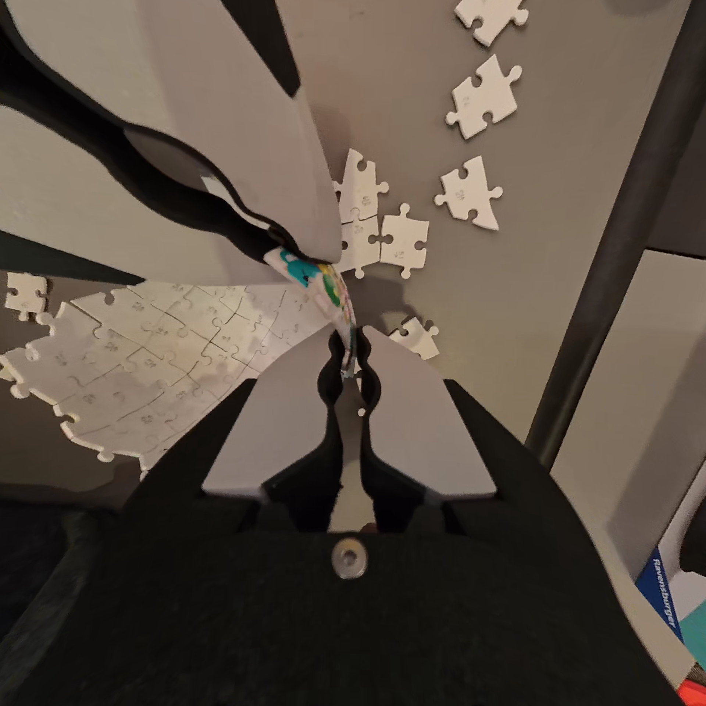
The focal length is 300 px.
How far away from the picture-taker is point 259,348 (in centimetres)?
19.1

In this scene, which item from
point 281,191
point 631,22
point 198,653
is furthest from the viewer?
point 631,22

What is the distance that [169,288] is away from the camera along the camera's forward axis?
6.65 inches

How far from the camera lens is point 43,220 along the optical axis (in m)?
0.062

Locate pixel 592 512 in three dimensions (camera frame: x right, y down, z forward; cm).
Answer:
(16.9, 11.3, 21.0)

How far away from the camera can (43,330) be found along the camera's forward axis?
8.57 inches

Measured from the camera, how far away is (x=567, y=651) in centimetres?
4.0

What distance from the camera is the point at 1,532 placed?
227 millimetres

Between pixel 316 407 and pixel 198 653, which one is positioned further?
pixel 316 407

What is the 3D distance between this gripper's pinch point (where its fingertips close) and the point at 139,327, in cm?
11.8

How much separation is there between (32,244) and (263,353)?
5.09 inches

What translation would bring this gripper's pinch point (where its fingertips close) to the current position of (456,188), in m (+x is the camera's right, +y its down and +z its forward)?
(0.059, -0.083, 0.026)

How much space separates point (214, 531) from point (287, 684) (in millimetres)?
27

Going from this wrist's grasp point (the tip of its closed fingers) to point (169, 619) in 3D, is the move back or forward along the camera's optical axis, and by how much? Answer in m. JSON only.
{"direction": "back", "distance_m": 0.101}

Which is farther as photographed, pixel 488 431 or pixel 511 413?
pixel 511 413

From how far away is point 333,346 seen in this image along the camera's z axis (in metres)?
0.112

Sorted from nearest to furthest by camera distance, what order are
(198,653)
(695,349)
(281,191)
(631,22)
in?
(198,653) < (281,191) < (631,22) < (695,349)

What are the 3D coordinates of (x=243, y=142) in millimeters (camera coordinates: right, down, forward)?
(-23, -44, 62)

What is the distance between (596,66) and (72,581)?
420 mm

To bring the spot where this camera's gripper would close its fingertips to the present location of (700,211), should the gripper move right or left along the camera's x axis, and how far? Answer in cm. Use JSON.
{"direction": "right", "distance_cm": 19.0}

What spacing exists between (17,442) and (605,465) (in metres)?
0.449

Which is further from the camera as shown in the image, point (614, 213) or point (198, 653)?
point (614, 213)

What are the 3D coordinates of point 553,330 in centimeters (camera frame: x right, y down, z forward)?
(12.4, -1.4, 18.4)

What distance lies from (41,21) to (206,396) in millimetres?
160

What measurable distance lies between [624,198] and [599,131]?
0.038 metres

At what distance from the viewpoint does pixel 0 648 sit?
0.501ft

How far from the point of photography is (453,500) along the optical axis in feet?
0.204
